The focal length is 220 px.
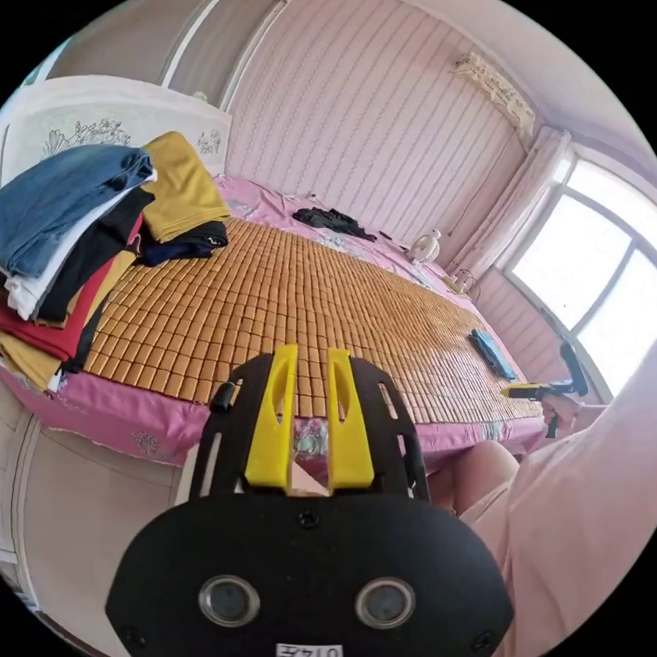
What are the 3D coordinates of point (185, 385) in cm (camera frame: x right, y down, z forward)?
(-23.0, 8.8, 30.1)

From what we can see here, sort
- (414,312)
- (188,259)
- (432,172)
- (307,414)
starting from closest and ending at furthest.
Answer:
(307,414)
(188,259)
(414,312)
(432,172)

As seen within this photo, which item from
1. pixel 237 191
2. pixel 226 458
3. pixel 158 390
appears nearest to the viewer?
pixel 226 458

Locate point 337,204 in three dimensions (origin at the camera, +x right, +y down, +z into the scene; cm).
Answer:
(10.0, -120.5, 197.1)

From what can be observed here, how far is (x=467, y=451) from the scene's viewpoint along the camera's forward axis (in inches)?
21.62

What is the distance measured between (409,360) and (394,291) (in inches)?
18.43

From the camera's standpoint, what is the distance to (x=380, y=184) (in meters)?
1.846

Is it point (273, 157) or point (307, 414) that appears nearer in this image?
point (307, 414)

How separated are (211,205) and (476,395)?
1039mm

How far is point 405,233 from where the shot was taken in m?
2.179

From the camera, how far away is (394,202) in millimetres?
1965

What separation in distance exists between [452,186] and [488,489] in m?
2.475

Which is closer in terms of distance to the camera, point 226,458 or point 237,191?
point 226,458

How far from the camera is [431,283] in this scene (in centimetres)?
150.0

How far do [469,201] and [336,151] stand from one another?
57.45 inches

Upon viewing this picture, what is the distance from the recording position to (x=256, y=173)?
65.48 inches

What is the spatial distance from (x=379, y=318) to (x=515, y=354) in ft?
6.093

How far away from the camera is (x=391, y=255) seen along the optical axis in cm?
151.2

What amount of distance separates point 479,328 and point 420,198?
143.0 centimetres

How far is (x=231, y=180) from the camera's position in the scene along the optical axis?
1499mm

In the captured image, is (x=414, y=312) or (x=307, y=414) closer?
(x=307, y=414)

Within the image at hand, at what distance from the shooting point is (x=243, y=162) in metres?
1.560

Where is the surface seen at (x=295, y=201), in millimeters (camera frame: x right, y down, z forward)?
(-254, -1039, 1630)
